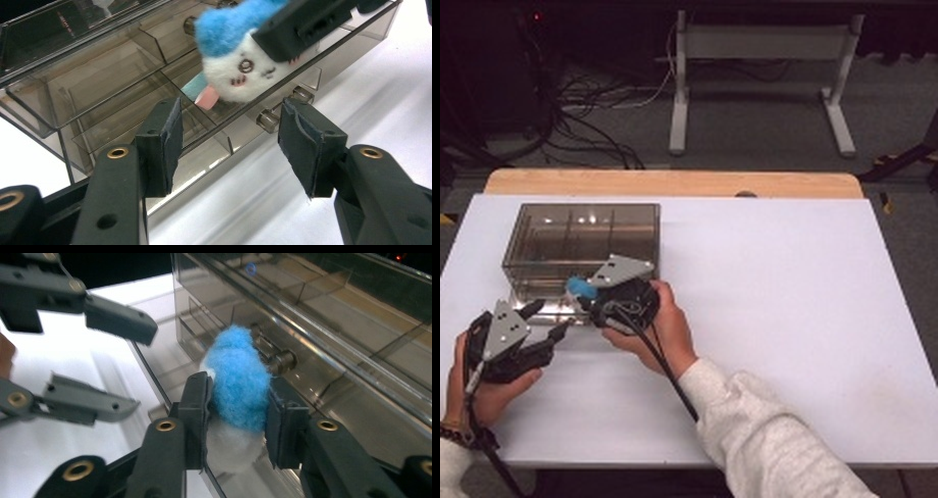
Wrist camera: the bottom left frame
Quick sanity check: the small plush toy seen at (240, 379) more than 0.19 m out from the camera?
no
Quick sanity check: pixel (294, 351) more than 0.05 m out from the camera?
yes
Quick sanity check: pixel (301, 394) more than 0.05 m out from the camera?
yes
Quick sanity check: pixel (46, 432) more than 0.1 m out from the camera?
yes
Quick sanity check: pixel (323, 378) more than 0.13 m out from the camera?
no
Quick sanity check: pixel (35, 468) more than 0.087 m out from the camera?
yes
